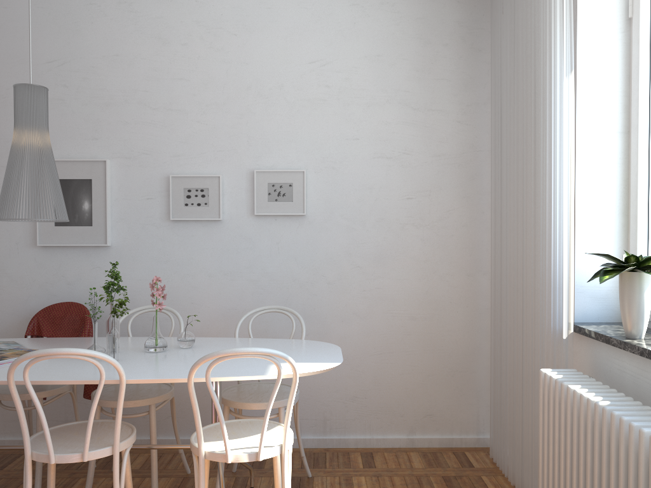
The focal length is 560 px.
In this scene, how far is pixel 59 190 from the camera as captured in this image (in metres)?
2.48

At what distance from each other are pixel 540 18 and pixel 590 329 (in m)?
1.39

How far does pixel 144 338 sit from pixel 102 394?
341 millimetres

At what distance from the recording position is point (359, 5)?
3.44 m

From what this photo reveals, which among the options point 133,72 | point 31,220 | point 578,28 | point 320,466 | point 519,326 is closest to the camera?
point 578,28

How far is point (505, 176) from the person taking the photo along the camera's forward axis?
3.01 metres

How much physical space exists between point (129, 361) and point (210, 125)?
164cm

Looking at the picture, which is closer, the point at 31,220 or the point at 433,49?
the point at 31,220

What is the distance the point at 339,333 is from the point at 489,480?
3.84 ft

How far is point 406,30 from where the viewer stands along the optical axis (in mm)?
3450

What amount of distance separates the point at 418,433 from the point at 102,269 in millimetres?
2199

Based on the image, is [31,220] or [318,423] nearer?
[31,220]

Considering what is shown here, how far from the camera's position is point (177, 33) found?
135 inches

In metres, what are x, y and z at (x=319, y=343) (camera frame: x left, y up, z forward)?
(0.03, -0.45, 2.80)

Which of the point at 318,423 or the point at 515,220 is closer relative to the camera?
the point at 515,220

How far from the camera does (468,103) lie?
346 centimetres

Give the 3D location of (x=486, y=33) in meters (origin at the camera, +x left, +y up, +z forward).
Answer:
(-0.99, 1.35, 3.45)

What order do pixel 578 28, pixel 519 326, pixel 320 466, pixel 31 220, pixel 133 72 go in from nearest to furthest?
pixel 578 28 < pixel 31 220 < pixel 519 326 < pixel 320 466 < pixel 133 72

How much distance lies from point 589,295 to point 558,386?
1.76 ft

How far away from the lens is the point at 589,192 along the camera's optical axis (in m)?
2.38

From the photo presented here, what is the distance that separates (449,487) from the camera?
115 inches

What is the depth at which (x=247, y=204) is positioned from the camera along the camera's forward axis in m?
3.47

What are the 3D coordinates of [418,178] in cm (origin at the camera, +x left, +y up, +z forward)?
(-57, 47, 347)
